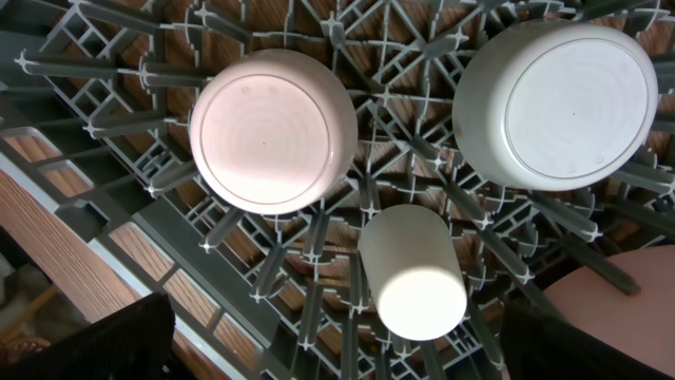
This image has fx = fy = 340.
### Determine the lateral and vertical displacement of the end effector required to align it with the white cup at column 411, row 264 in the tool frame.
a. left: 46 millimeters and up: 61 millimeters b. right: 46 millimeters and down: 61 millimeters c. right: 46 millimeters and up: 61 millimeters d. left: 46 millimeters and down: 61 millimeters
b.

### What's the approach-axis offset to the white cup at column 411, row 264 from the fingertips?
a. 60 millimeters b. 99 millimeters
b.

